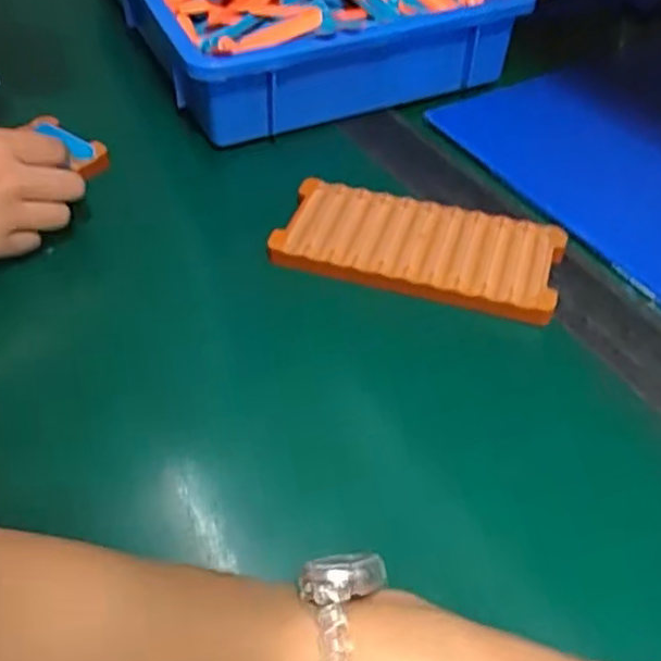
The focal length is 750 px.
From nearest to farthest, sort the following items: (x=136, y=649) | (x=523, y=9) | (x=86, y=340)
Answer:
(x=136, y=649), (x=86, y=340), (x=523, y=9)

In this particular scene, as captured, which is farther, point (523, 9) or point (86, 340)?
point (523, 9)

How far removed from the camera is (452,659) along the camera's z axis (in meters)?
0.25

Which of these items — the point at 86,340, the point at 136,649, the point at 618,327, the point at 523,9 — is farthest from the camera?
the point at 523,9

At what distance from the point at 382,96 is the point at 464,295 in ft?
0.73

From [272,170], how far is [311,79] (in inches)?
2.90

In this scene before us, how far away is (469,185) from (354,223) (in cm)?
9.2

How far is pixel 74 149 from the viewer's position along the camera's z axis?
53.5 centimetres

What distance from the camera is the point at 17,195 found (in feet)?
1.43

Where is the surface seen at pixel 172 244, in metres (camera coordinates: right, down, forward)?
(-0.114, -0.063, 0.541)

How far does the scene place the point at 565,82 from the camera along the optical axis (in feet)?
2.16

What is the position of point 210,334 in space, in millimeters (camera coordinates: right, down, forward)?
(-87, 2, 546)

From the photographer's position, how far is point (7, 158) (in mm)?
428

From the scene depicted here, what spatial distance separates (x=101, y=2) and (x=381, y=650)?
82.8cm

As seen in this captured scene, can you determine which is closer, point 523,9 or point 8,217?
point 8,217

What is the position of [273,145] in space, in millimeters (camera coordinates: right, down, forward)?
(-44, -142, 564)

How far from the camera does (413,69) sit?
1.899 ft

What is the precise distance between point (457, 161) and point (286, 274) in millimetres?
150

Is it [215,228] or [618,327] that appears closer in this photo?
[618,327]

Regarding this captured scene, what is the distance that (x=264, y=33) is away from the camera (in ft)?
1.77

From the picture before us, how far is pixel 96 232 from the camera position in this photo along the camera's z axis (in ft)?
1.71

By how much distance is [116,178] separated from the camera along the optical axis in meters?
0.54

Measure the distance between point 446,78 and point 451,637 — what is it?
464 millimetres
